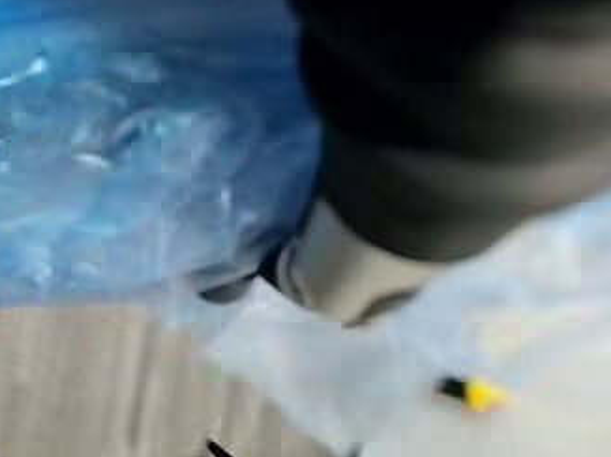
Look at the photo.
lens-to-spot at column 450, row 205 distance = 9 centimetres
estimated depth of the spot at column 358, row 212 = 10 centimetres
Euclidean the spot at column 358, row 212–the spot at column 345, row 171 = 1 centimetre
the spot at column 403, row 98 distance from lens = 8 centimetres
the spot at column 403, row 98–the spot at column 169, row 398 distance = 111 centimetres
